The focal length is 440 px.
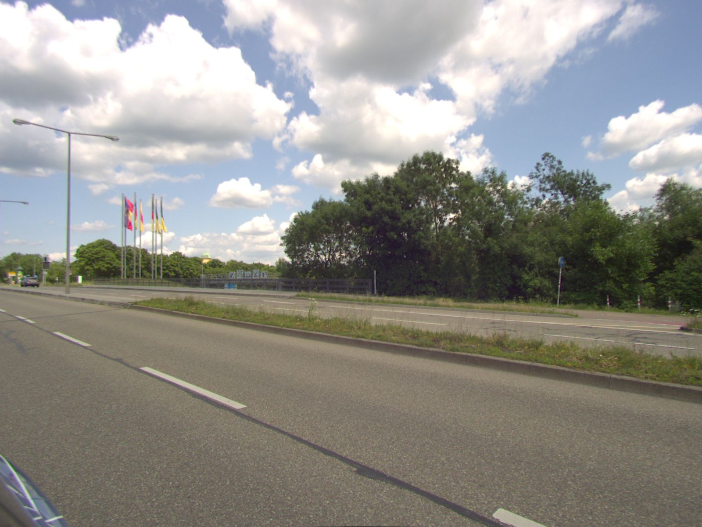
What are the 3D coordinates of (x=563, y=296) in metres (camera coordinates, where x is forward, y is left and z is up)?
(25.48, -12.56, -1.87)

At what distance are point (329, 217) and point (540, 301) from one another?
15627mm

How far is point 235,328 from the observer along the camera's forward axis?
36.9ft

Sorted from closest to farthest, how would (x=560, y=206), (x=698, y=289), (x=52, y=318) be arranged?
(x=52, y=318)
(x=698, y=289)
(x=560, y=206)

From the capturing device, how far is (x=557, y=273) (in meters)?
26.7

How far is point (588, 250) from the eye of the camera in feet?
81.3

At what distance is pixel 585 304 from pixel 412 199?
1191cm

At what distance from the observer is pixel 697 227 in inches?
1015

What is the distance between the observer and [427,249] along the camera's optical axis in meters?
29.5

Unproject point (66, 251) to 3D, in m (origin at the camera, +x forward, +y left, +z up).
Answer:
(28.20, 17.89, 0.75)

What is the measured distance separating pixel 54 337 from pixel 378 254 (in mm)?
23580

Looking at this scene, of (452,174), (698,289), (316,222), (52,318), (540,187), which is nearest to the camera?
(52,318)

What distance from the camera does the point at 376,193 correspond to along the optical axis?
29123 millimetres

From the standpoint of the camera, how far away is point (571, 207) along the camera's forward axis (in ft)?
111

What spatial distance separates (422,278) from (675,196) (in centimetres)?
1813

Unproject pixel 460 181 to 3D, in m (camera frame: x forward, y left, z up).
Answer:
(29.34, -7.38, 5.37)

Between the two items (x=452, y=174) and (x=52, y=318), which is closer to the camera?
(x=52, y=318)

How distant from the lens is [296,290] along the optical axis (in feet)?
122

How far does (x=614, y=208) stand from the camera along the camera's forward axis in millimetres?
24950

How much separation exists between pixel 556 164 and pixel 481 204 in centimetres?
2132

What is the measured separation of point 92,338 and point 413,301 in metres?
17.1

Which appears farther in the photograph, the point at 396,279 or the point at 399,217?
the point at 396,279

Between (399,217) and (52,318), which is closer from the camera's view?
(52,318)
